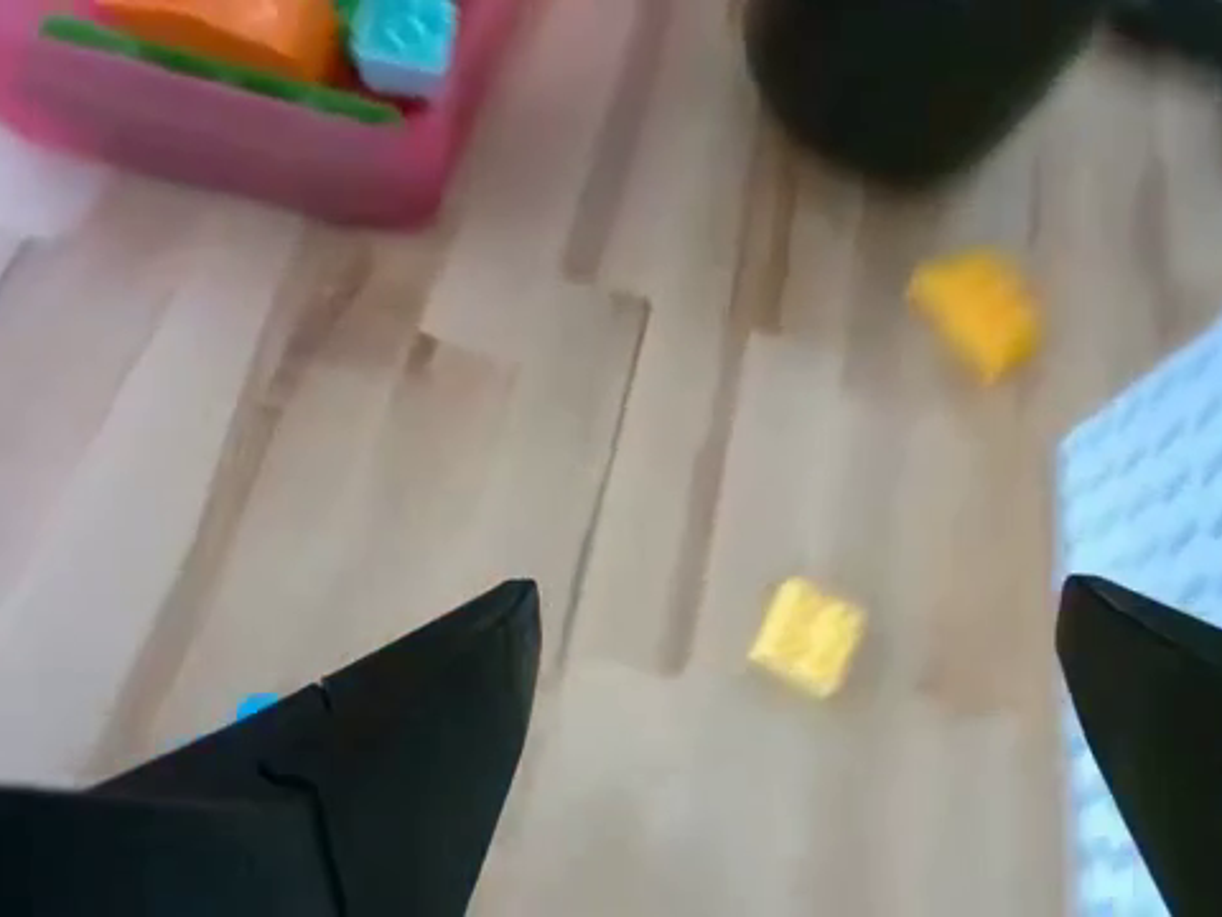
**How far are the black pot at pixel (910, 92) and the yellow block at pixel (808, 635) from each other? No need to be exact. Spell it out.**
two hundred twenty-nine millimetres

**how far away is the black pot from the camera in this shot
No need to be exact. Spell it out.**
three hundred forty-seven millimetres

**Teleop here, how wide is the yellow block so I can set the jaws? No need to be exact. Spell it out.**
thirty-five millimetres

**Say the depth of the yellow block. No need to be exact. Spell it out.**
two hundred ninety-three millimetres

